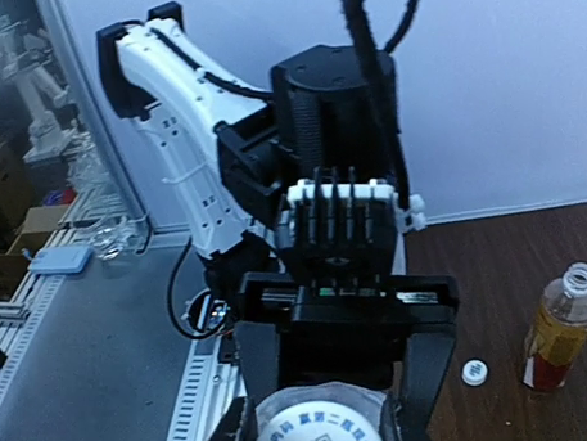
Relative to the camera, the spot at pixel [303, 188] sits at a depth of 132 millimetres.
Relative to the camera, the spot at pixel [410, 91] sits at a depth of 620 millimetres.
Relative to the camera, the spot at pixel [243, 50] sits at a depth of 598 millimetres.
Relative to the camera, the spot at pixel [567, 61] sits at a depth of 559 millimetres.
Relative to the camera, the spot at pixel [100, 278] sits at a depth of 777 millimetres.
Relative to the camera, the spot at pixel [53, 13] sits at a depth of 556 millimetres.
